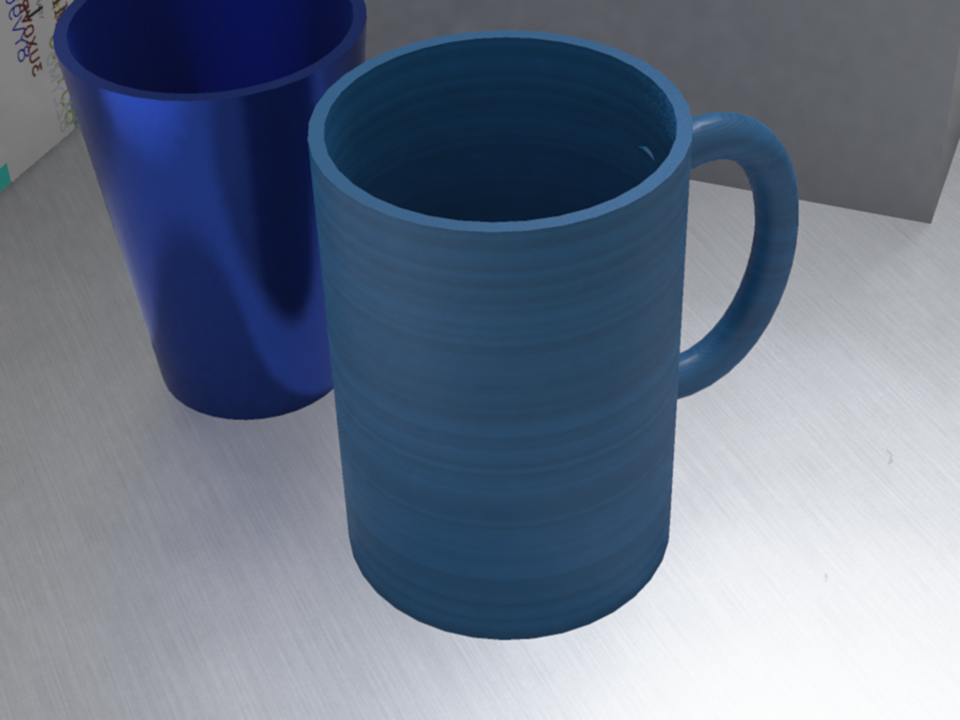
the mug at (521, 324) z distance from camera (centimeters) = 32.4
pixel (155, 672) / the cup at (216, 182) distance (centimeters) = 10.6
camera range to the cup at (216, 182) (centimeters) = 38.3
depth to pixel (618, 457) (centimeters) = 35.4
